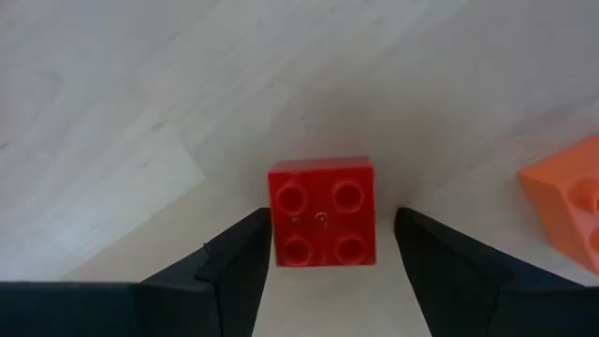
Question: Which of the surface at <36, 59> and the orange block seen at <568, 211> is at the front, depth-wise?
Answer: That would be the orange block seen at <568, 211>.

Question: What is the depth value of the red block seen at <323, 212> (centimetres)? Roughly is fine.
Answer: The red block seen at <323, 212> sits about 9 cm away.

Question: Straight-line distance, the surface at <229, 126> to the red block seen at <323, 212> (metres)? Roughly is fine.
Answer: roughly 0.05 m

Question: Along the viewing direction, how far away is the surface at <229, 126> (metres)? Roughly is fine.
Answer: 0.11 m or so.

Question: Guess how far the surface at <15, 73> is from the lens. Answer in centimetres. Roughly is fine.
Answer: Looks like 11 cm.

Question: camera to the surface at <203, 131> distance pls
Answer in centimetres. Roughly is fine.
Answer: Approximately 11 cm.

